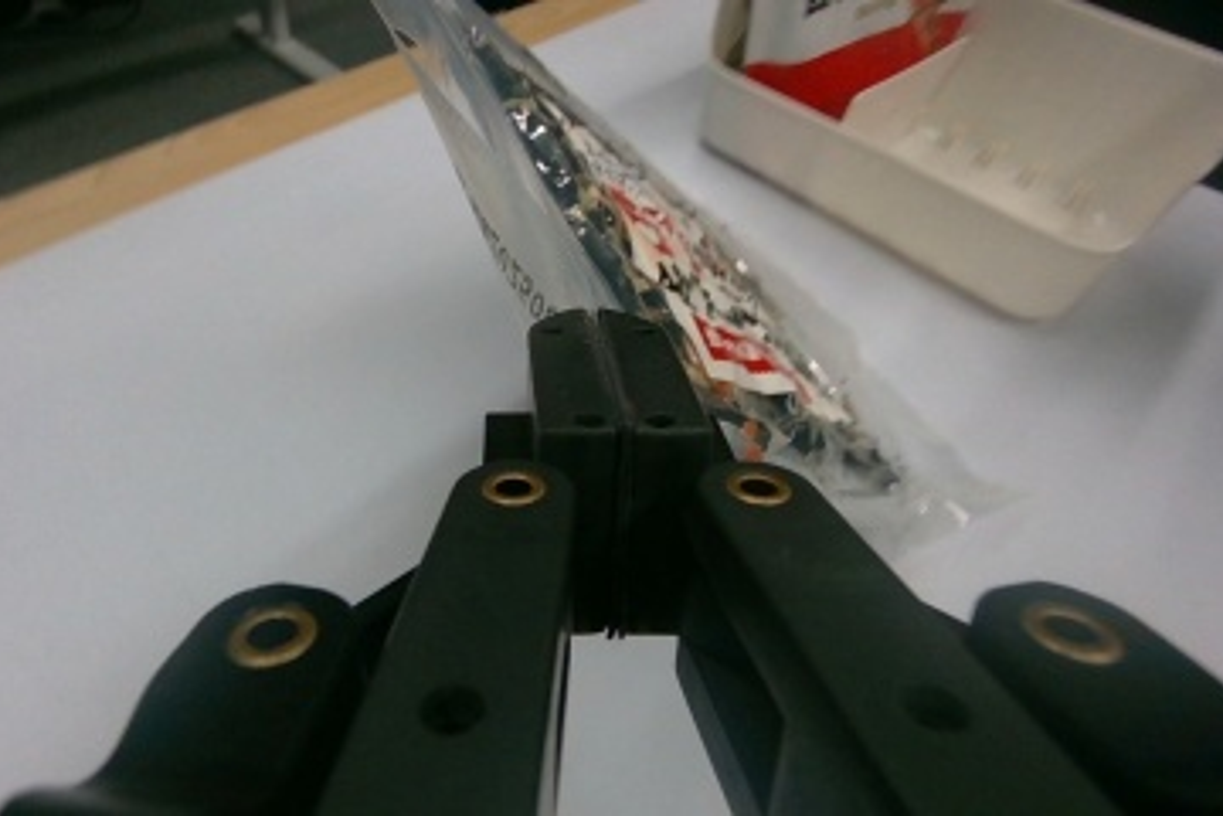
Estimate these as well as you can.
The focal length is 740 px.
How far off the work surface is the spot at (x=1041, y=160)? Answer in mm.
20 millimeters
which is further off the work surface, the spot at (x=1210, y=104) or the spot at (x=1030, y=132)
the spot at (x=1210, y=104)
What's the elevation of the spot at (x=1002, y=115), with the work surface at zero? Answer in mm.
33 millimeters
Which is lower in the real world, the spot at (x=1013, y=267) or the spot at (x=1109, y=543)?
the spot at (x=1109, y=543)
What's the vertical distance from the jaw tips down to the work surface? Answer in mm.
148 millimeters
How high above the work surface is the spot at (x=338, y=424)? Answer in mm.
0 millimeters
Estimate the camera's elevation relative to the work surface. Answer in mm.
228 millimeters
